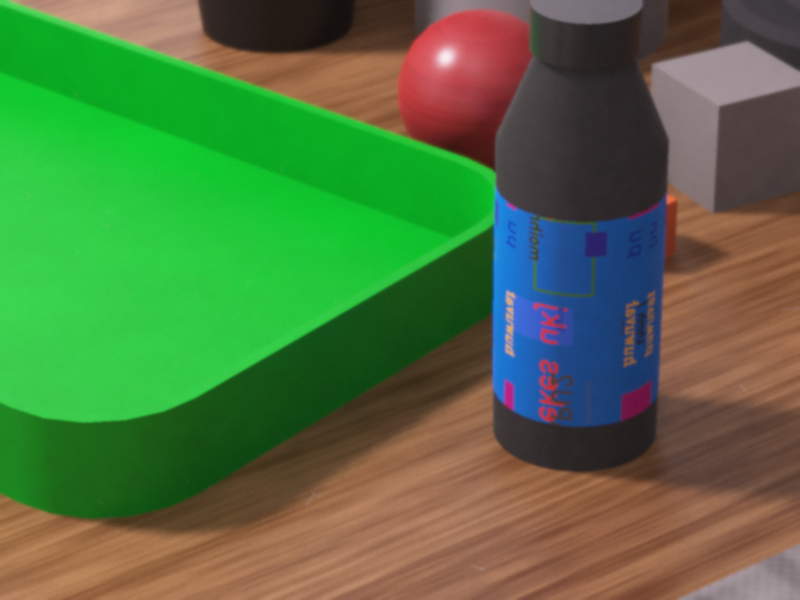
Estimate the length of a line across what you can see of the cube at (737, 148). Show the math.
Physical size ≈ 5.6 cm
Endpoints: (718, 48), (748, 203)
Apparent size = √((748 - 718)² + (203 - 48)²) = 158 px
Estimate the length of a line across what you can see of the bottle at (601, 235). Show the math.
Physical size ≈ 4.7 cm
Endpoints: (494, 234), (664, 236)
Apparent size = √((664 - 494)² + (236 - 234)²) = 170 px
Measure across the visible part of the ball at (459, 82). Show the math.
Physical size ≈ 5.0 cm
Endpoints: (438, 148), (484, 9)
Apparent size = √((484 - 438)² + (148 - 9)²) = 146 px
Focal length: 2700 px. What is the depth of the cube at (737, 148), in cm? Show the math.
Distance from the camera = focal length × physical size / apparent size = 2700 × 5.6 / 158 = 95.7 cm
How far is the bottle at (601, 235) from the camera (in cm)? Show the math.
Distance from the camera = focal length × physical size / apparent size = 2700 × 4.7 / 170 = 74.6 cm
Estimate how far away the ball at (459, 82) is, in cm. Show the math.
Distance from the camera = focal length × physical size / apparent size = 2700 × 5.0 / 146 = 92.5 cm
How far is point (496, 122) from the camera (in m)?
0.894
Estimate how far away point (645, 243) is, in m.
0.734
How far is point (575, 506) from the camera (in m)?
0.745
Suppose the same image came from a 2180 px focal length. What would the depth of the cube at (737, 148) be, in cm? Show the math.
Distance from the camera = focal length × physical size / apparent size = 2180 × 5.6 / 158 = 77.3 cm
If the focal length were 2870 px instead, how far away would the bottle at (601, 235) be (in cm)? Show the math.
Distance from the camera = focal length × physical size / apparent size = 2870 × 4.7 / 170 = 79.3 cm
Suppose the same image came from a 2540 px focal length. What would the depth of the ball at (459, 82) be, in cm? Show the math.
Distance from the camera = focal length × physical size / apparent size = 2540 × 5.0 / 146 = 87.0 cm
